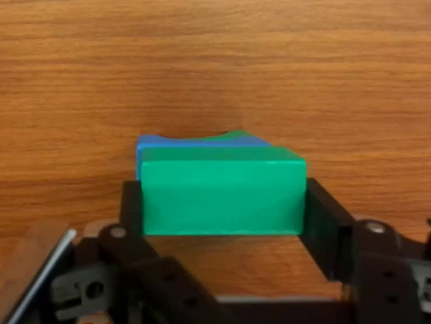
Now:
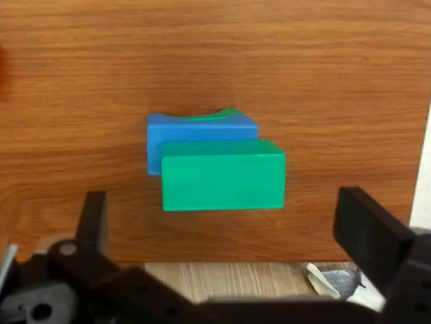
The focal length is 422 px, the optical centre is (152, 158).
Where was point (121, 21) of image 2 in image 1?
[110, 30]
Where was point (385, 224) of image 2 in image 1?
on the gripper
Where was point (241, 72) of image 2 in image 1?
[248, 89]
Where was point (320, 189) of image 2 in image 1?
hidden
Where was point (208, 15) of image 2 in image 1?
[211, 23]
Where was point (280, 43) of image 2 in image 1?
[294, 55]
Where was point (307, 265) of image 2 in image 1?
hidden
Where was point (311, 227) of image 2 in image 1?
hidden
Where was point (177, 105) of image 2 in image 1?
[174, 127]
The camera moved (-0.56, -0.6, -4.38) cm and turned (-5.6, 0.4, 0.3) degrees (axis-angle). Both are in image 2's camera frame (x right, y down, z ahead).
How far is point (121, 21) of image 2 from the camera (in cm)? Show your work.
Same point in image 1: (110, 30)
Lens distortion: small
Corrected for the turn = (110, 30) rotated by (5.6, -0.4, -0.3) degrees = (105, -16)
Disparity in y = -16 - 21 = -37 px
Pixels from centre = -16 - 158 = -174 px
Depth = (focal length * move down - pixels from centre * move ahead) / disparity = (422 * (-0.6) - (-174) * (-4.38)) / (-37) = (-253.2 - 762.12) / (-37) = -1015.32 / (-37) = 27.4 cm
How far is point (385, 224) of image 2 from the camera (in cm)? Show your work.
Same point in image 1: it moves with the camera, so can't triangulate
Depth by eye: about 12.9 cm
